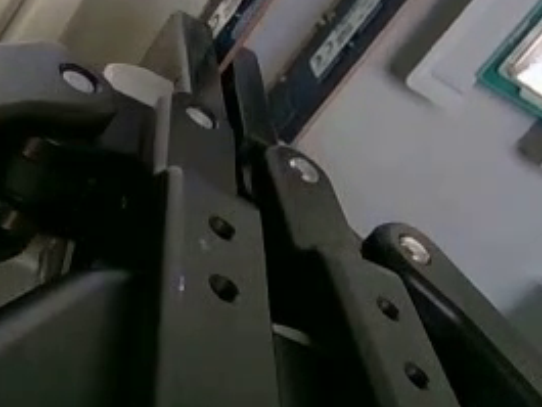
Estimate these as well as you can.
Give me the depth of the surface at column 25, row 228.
Around 10.3 cm.
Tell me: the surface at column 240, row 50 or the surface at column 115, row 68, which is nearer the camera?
the surface at column 115, row 68
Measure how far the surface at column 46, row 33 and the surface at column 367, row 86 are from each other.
Around 8.2 cm, point to point.
